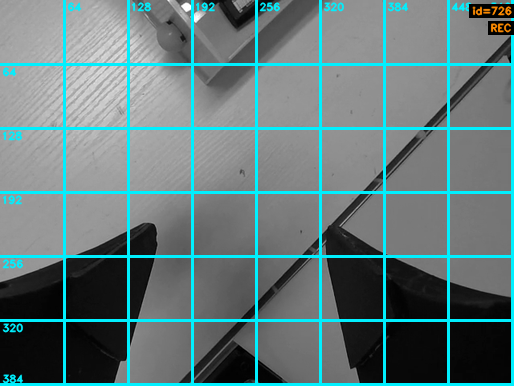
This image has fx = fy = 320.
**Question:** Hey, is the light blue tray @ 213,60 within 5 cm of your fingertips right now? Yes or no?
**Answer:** No.

